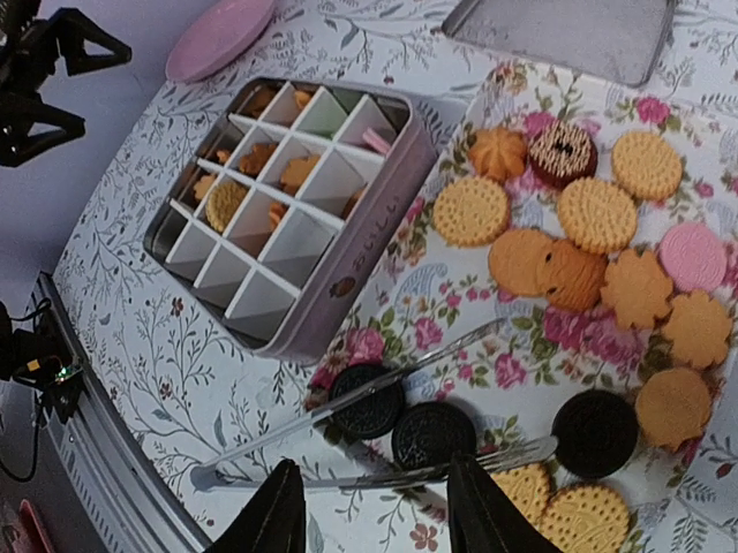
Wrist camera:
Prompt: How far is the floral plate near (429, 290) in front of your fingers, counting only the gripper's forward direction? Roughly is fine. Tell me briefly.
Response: Estimated 6 inches.

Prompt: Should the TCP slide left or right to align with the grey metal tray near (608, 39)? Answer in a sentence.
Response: For the grey metal tray near (608, 39), it's right.

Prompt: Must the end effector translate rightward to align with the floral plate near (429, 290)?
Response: yes

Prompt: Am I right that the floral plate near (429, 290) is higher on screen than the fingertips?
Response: Yes.

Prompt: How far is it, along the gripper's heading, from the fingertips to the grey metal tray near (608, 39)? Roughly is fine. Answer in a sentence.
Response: I'd say 9 inches.

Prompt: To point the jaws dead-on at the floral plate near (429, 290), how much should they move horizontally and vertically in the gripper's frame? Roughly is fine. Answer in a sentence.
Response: The sideways and vertical offset from the gripper's axis to the floral plate near (429, 290) is 1 inch right and 1 inch down.

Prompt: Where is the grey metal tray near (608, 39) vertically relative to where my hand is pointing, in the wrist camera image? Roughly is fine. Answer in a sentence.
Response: The grey metal tray near (608, 39) is 6 inches up.

